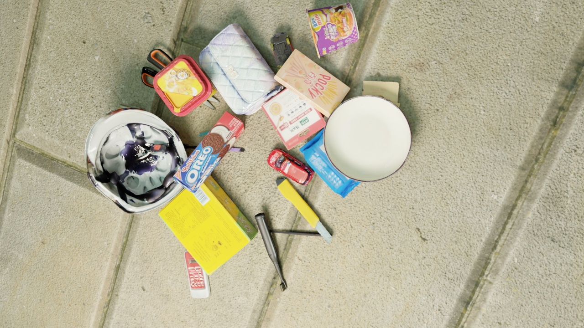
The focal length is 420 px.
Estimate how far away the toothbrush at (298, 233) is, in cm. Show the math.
Opposite edges: (269, 231), (320, 234)
Real span across the line of sight ≈ 12.7 cm
Span in pixels = √((320 − 269)² + (234 − 231)²) = 51 px
Distance = focal length × real span ÷ span in pixels = 420 × 12.7 ÷ 51 = 104.6 cm
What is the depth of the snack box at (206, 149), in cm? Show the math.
Opposite edges: (238, 118), (182, 186)
Real span across the line of sight ≈ 21.2 cm
Span in pixels = √((238 − 182)² + (186 − 118)²) = 88 px
Distance = focal length × real span ÷ span in pixels = 420 × 21.2 ÷ 88 = 101.2 cm
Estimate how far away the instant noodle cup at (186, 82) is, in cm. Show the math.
Opposite edges: (164, 65), (195, 108)
Real span across the line of sight ≈ 12.7 cm
Span in pixels = √((195 − 164)² + (108 − 65)²) = 53 px
Distance = focal length × real span ÷ span in pixels = 420 × 12.7 ÷ 53 = 100.6 cm
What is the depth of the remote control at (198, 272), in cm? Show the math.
Opposite edges: (188, 251), (195, 298)
Real span across the line of sight ≈ 12.9 cm
Span in pixels = √((195 − 188)² + (298 − 251)²) = 48 px
Distance = focal length × real span ÷ span in pixels = 420 × 12.9 ÷ 48 = 112.9 cm
